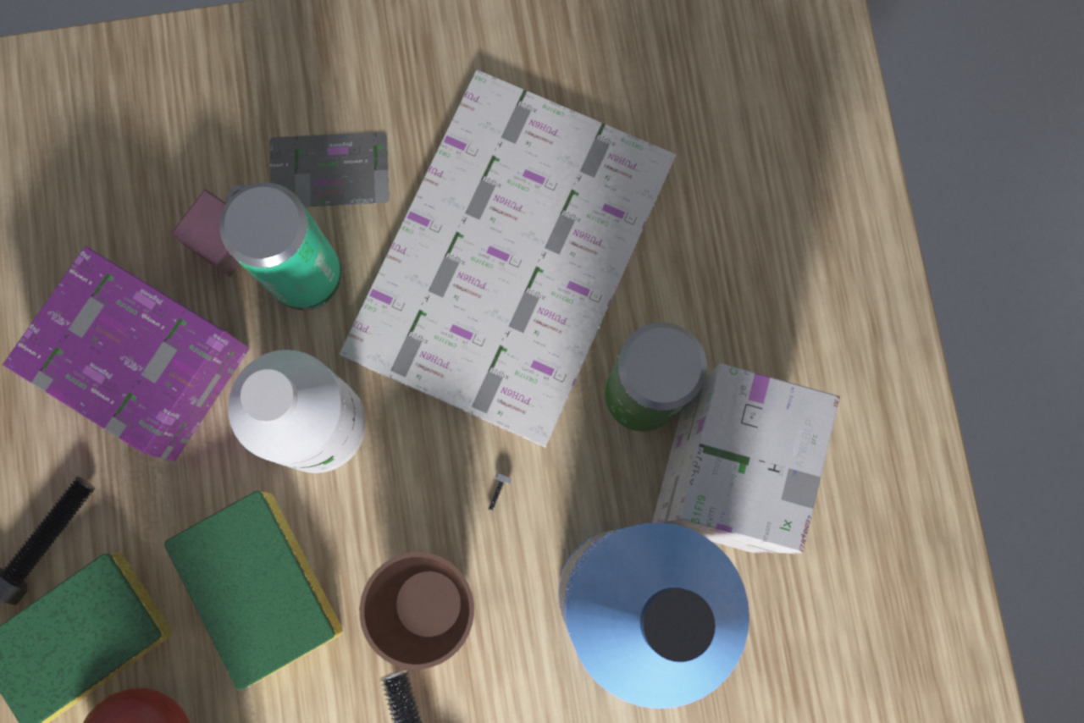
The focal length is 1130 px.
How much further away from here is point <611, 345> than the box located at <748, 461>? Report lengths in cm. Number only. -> 16.9
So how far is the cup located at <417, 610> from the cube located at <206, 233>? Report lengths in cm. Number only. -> 29.6
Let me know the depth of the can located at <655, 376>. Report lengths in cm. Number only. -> 66.5
